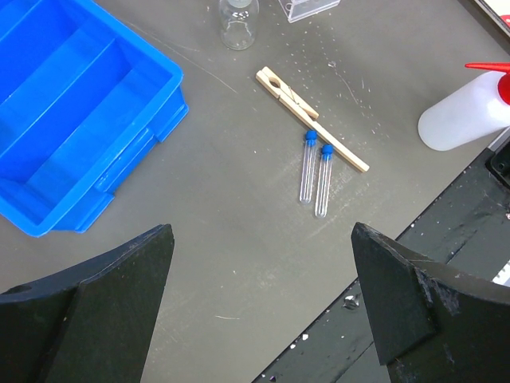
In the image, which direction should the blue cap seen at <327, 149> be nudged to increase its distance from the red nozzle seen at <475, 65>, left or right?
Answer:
left
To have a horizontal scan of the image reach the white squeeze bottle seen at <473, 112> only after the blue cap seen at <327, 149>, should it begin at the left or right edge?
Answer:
left
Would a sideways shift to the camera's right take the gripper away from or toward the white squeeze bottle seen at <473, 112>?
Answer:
toward
